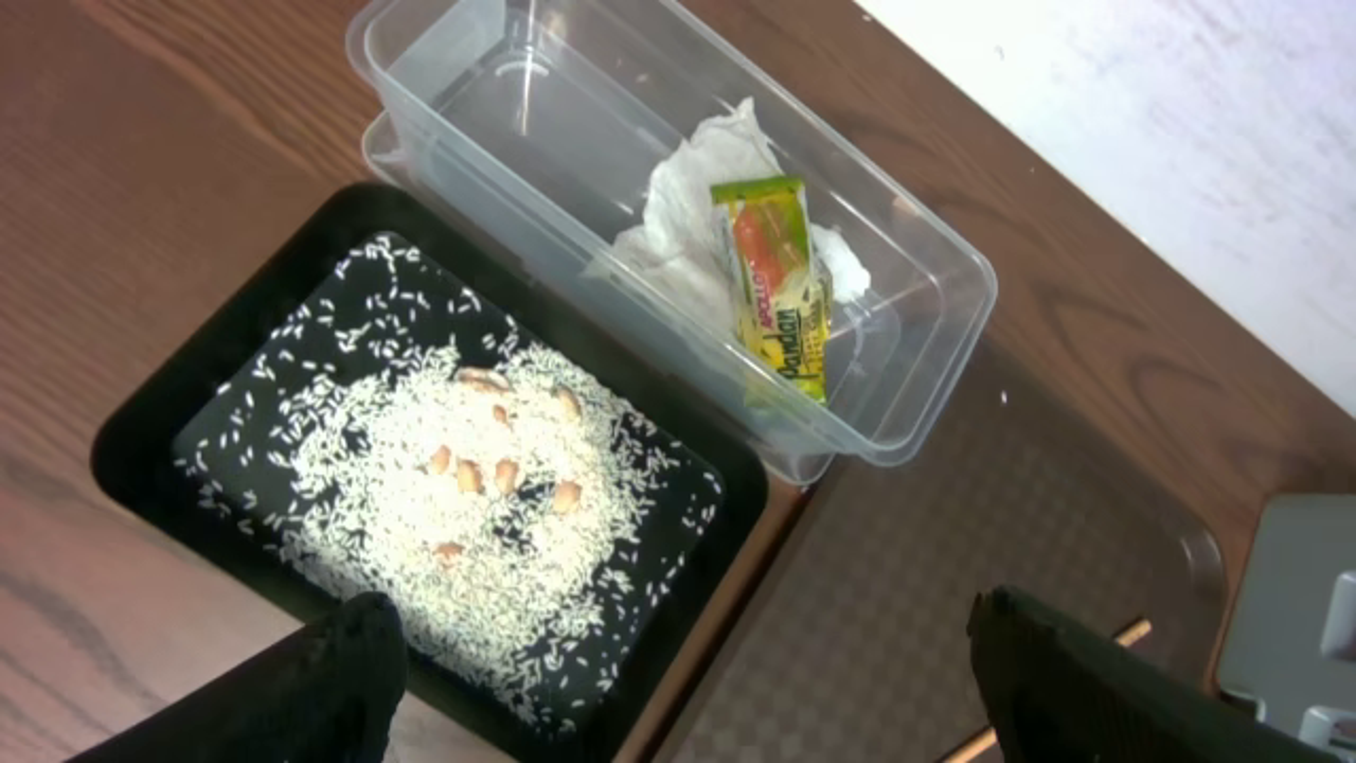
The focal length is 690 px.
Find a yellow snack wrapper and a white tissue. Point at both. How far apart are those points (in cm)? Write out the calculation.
Yellow snack wrapper: at (759, 204), depth ≈ 39.0 cm
White tissue: at (670, 251), depth ≈ 40.4 cm
Offset in the image plane ≈ 5.6 cm
Depth offset = 40.4 - 39.0 = 1.4 cm
Straight-line distance = sqrt(offset in the image plane^2 + depth offset^2) = sqrt(5.6^2 + 1.4^2) = 5.8 cm
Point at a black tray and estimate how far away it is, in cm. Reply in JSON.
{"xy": [176, 412], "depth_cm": 33.0}
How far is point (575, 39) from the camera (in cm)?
42.3
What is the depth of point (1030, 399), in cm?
48.2
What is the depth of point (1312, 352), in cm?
55.2
